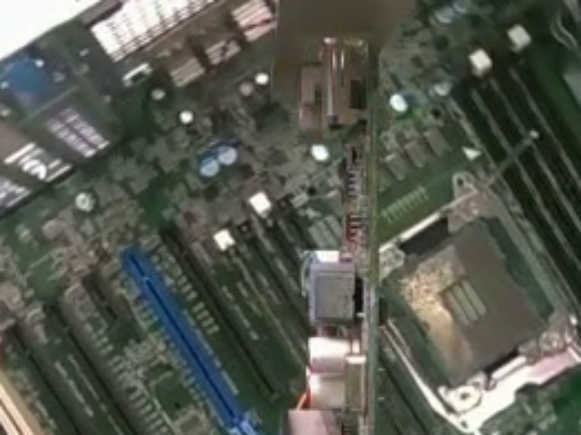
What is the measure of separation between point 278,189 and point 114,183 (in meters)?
0.073

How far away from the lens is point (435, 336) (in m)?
0.392

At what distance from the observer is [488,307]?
39.4 centimetres

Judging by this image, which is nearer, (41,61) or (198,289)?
(41,61)

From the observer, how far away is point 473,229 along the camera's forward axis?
1.299 feet

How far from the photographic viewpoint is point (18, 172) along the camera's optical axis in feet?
1.123

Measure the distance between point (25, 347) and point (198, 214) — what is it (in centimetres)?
9.6

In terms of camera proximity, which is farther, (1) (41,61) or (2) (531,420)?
(2) (531,420)

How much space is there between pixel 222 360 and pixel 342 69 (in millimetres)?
258

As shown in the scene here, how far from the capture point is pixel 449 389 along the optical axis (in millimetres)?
389

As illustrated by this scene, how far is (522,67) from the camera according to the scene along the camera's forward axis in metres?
0.398

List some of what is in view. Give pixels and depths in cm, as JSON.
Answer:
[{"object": "motherboard", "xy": [92, 327], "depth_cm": 38.9}, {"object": "bare processor socket", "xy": [480, 305], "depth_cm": 39.4}]

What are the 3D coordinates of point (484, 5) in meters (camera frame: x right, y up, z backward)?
(0.087, 0.094, -0.405)

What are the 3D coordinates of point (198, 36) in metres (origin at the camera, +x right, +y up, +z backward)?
(-0.039, 0.076, -0.381)

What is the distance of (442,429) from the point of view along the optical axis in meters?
0.390

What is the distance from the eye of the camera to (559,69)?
0.402 meters

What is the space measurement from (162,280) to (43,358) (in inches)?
2.52
